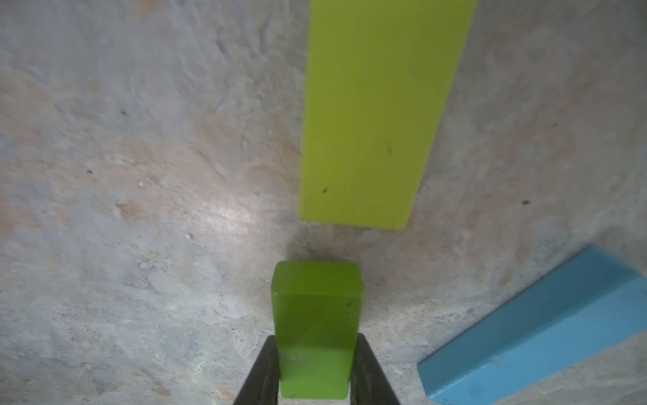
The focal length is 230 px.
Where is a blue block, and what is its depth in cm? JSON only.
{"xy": [560, 324], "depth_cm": 8.0}
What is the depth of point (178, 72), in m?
0.06
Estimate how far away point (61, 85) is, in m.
0.06
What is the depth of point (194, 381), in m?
0.14
